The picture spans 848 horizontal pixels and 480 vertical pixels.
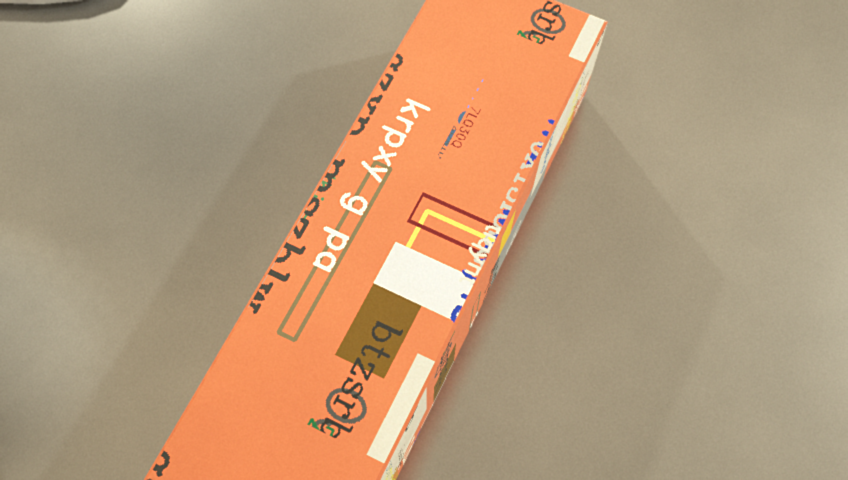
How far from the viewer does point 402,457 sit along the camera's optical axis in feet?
0.761

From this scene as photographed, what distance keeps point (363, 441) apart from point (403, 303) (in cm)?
3.3

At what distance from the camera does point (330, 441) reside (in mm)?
207

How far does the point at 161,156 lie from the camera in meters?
0.277

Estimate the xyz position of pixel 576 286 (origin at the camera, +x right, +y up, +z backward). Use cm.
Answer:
(4.3, -1.3, -26.2)

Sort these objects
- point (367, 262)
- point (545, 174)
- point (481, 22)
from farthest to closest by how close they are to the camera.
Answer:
point (545, 174) → point (481, 22) → point (367, 262)

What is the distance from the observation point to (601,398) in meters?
0.250

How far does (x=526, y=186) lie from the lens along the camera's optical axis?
9.15 inches

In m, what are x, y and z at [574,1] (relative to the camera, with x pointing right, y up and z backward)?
(0.048, 0.076, -0.298)

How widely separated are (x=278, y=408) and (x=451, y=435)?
0.184 ft

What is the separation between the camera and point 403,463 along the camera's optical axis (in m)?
0.242

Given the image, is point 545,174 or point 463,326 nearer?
point 463,326

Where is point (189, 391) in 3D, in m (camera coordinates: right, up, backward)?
(-0.063, -0.041, -0.251)

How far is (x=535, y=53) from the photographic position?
245 mm

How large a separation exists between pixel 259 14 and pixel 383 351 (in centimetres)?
13.4

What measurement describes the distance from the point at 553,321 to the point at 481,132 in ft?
0.193

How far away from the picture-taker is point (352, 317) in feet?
0.715

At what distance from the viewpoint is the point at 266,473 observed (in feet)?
0.671

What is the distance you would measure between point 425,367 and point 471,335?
0.148ft

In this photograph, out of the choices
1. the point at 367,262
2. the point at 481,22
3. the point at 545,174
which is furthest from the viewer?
the point at 545,174

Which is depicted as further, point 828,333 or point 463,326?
point 828,333

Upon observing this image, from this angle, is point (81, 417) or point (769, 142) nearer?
point (81, 417)
